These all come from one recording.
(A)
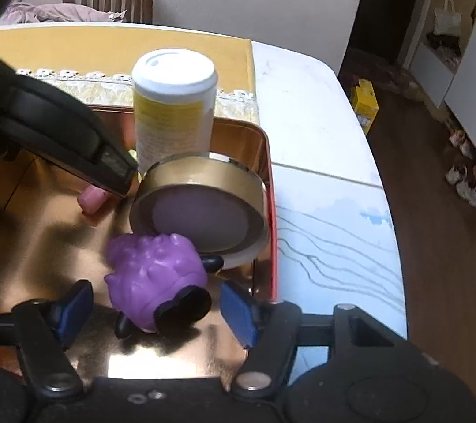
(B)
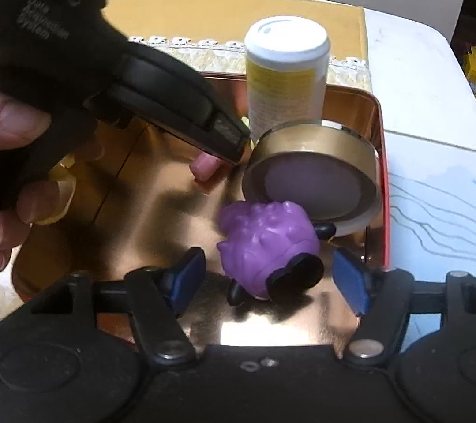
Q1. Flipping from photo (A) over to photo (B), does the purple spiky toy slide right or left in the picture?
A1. right

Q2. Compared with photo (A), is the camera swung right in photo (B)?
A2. no

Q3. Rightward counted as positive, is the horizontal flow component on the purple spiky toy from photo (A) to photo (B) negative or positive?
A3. positive

